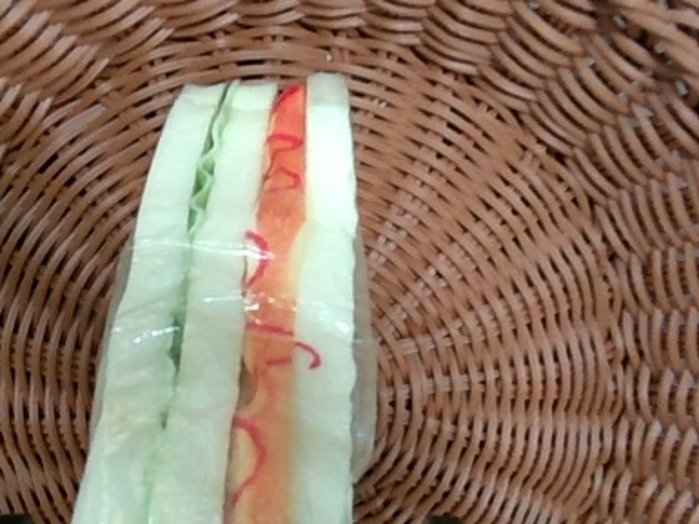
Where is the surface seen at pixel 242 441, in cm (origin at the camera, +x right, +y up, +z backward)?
(-2.0, -3.3, -12.6)

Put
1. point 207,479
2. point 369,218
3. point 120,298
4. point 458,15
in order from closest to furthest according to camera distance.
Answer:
point 207,479 < point 120,298 < point 458,15 < point 369,218

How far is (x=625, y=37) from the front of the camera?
7.11 inches

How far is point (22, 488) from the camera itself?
0.703ft

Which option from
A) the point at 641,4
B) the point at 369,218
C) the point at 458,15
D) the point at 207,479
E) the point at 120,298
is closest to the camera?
the point at 207,479

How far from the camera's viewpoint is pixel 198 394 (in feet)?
0.427

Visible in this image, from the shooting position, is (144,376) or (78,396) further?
(78,396)

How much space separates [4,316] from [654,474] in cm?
20.7

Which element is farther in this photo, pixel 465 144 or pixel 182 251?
pixel 465 144

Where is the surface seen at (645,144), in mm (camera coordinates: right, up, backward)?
(80, 32, -201)

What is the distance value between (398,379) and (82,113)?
126 mm

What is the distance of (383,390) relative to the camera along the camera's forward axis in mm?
222

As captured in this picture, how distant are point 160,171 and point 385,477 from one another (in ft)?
0.405

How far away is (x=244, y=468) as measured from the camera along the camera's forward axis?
123 mm

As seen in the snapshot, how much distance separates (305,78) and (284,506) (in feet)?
0.426

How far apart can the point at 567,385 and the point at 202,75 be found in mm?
147

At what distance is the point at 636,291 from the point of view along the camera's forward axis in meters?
0.223

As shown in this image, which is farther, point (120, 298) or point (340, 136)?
point (340, 136)

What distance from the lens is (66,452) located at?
0.216m

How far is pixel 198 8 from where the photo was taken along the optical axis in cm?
19.7

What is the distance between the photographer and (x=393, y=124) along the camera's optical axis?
21.4 cm

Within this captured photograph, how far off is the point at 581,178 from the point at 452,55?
0.178ft

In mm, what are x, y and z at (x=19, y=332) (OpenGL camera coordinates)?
(-102, -22, -209)
